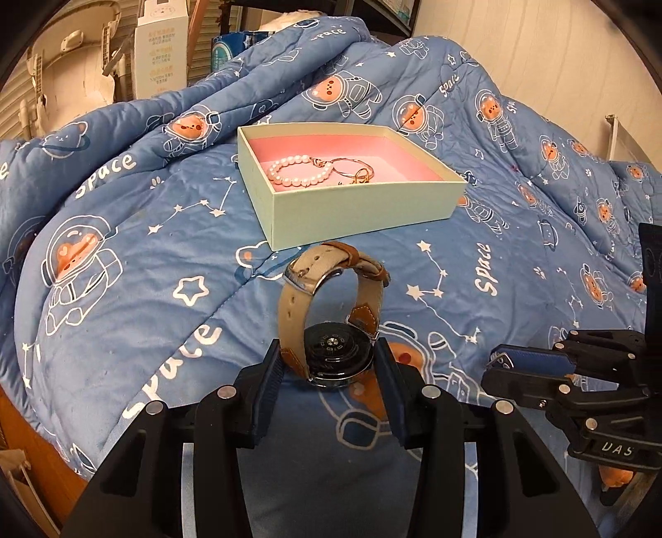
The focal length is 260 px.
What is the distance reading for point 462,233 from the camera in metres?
0.237

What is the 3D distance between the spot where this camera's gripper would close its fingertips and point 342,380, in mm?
25

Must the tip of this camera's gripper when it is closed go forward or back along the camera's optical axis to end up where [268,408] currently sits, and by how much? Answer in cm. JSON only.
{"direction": "back", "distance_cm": 4.9}

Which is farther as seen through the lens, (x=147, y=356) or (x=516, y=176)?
(x=516, y=176)

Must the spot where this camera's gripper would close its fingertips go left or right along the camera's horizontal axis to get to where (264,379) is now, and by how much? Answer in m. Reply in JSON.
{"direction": "left", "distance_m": 0.024}

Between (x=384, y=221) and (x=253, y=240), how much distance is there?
0.358ft

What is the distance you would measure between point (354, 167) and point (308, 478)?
1.007 feet

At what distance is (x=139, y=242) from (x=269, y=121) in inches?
9.58

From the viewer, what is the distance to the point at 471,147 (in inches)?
15.01

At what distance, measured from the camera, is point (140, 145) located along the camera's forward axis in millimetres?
186

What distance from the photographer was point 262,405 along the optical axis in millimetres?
78

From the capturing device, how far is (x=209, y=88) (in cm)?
25.6

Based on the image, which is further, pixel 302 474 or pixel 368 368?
pixel 368 368

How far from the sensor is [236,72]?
0.966ft

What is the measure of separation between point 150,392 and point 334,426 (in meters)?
0.092

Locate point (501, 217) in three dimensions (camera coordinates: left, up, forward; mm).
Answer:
(-238, 85, 289)

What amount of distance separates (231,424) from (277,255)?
0.127 meters

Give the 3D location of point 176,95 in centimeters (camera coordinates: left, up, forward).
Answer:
(20.0, 23.7, 21.8)

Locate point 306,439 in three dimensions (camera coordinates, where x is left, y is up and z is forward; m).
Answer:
(0.011, -0.073, 0.098)

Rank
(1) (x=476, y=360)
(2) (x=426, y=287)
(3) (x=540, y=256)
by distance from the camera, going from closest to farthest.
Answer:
(1) (x=476, y=360)
(2) (x=426, y=287)
(3) (x=540, y=256)

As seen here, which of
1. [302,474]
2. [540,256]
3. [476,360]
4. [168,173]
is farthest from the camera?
[540,256]

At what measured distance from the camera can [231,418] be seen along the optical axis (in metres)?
0.067

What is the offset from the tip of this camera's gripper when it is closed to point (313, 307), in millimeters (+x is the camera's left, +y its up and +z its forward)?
(10, 17, 22)

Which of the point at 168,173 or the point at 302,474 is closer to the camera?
the point at 302,474

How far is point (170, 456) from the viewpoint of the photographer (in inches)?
1.99

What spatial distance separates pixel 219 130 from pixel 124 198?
0.149 metres

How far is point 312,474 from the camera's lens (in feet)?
0.284
